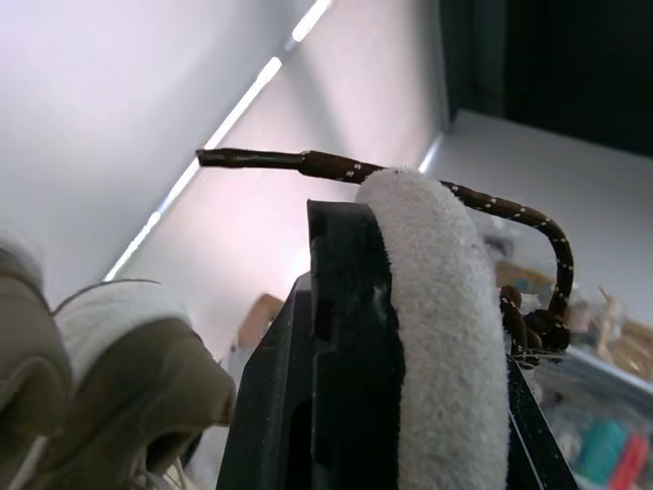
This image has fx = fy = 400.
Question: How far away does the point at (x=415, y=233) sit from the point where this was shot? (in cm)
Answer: 6.4 centimeters

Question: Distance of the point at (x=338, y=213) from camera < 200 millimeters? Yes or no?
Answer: yes

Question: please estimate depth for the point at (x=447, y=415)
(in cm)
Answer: 5.7 centimeters

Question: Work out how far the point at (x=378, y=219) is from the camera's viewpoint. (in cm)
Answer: 7.0 centimeters

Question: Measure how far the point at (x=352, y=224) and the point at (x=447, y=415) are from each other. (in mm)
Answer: 33 millimeters

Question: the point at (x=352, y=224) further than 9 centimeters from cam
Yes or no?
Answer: no

